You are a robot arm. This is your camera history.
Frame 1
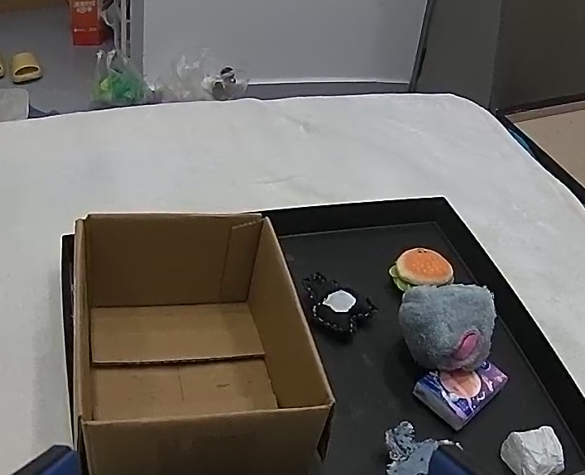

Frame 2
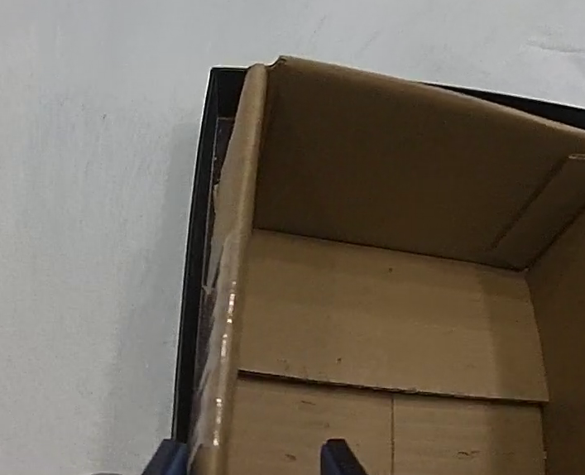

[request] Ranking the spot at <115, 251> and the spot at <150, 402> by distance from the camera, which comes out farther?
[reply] The spot at <115, 251>
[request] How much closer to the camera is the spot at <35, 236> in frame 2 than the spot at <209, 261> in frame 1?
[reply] 8.8 inches
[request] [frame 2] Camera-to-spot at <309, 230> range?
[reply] 9.7 inches
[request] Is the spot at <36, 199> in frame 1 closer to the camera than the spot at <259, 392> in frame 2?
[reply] No
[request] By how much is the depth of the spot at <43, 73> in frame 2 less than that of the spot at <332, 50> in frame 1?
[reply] 61.7 inches
